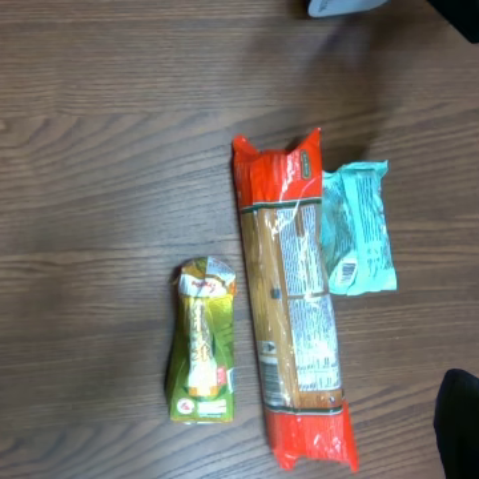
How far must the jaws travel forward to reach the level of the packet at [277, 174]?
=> Something like 11.3 in.
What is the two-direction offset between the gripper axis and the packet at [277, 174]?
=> It's 2.6 in to the right and 1.6 in down in the gripper's frame.
